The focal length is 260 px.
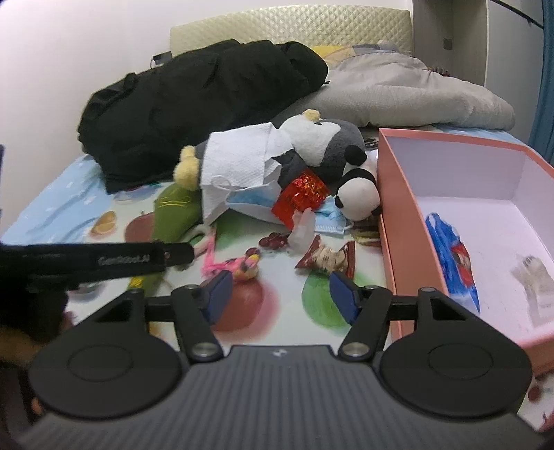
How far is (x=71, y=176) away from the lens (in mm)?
660

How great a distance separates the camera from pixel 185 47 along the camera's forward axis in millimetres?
1555

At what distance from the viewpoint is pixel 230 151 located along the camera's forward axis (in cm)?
35.1

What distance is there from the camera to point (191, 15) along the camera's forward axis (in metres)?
1.443

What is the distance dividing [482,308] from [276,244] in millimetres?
283

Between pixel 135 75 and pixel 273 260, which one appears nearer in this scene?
pixel 273 260

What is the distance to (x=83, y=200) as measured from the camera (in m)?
0.507

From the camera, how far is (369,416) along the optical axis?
3.5 centimetres

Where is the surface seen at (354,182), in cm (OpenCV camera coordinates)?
(10.0, -4.5, 34.2)

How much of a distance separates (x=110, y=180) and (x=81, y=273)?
1.821 feet

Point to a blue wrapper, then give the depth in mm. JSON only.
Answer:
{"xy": [450, 256], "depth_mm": 204}

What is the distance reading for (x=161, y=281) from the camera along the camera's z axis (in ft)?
1.011

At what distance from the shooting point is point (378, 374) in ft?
0.158

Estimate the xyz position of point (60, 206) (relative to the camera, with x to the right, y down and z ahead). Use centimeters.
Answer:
(-57.6, -2.4, 48.6)

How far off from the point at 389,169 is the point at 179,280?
300 millimetres

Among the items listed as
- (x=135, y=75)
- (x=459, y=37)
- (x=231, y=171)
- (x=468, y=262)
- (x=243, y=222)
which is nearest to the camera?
(x=468, y=262)

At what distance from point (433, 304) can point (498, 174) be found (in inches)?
17.08

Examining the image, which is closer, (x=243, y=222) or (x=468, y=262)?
(x=468, y=262)
